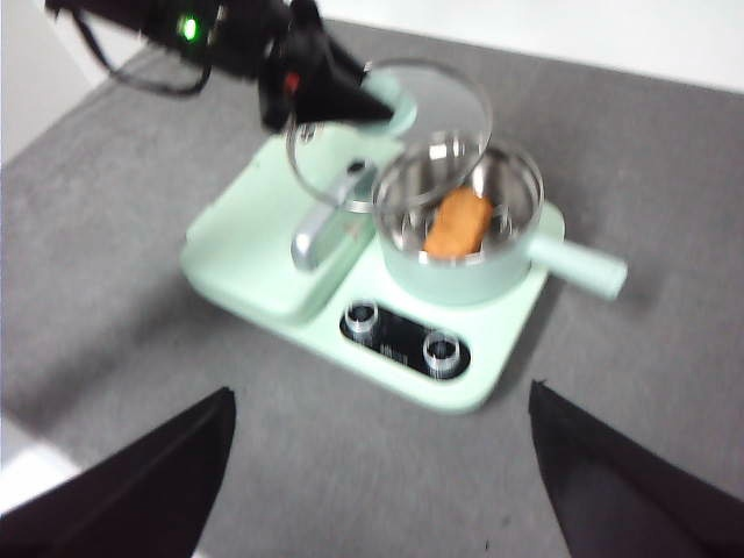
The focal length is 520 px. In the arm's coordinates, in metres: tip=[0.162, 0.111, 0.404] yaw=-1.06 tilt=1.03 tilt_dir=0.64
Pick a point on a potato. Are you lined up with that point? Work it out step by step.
Potato: at (457, 222)
Spot straight below the gripper: below the image
Offset right in the image ≈ 0.022 m
Offset up in the image ≈ 0.270 m
Image right, in the arm's axes = (cos(yaw), sin(yaw)) = (cos(-1.06), sin(-1.06)) = (0.489, -0.872)
Image up, in the arm's axes = (-sin(yaw), cos(yaw)) = (0.872, 0.489)
Move = offset right · image right + offset up · image up = 0.022 · (0.489, -0.872) + 0.270 · (0.872, 0.489) = (0.246, 0.113) m
New position = tip + move = (0.162, 0.111) + (0.246, 0.113) = (0.408, 0.224) m
Length of the move = √(0.246² + 0.113²) = 0.271 m
Lined up (within 0.02 m)? 0.271 ≥ 0.02, so no
